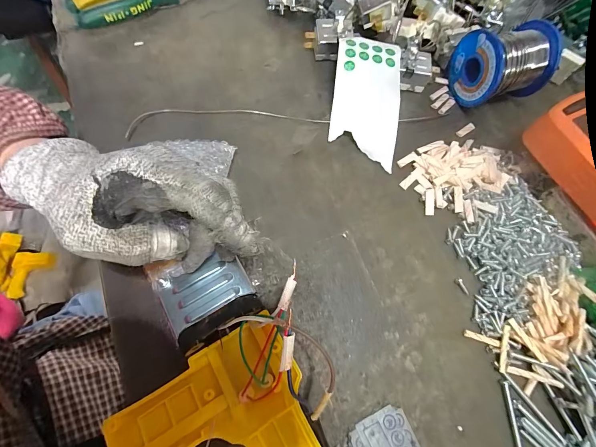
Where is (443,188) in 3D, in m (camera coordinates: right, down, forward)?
(0.130, -0.031, 0.261)

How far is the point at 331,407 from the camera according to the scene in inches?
8.19

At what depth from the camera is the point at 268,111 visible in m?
0.29

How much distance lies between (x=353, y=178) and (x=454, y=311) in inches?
5.41

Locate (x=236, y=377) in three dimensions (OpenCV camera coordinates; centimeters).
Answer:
(-4.3, 10.8, 20.4)

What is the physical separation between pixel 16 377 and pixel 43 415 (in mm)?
46

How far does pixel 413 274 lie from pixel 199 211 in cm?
17.7

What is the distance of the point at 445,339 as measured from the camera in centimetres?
22.5

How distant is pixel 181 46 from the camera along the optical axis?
31.0 centimetres

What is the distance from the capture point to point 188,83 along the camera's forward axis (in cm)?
29.4

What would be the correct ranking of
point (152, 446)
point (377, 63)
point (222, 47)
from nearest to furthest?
point (152, 446)
point (377, 63)
point (222, 47)

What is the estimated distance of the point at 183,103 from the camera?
0.28m

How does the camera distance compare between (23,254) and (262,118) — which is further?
(23,254)

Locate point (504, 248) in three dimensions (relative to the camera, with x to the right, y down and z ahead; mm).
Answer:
(168, 20, 238)

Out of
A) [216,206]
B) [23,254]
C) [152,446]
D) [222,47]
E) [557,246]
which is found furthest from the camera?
[23,254]

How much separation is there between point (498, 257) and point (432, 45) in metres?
0.23

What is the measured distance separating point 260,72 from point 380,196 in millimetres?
178

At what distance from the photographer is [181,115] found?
0.28m

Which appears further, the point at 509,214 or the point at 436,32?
the point at 436,32

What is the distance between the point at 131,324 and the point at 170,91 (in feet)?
0.71

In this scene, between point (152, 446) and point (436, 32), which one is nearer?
point (152, 446)

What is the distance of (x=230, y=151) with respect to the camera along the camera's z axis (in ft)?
0.84

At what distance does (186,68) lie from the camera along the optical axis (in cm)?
30.0
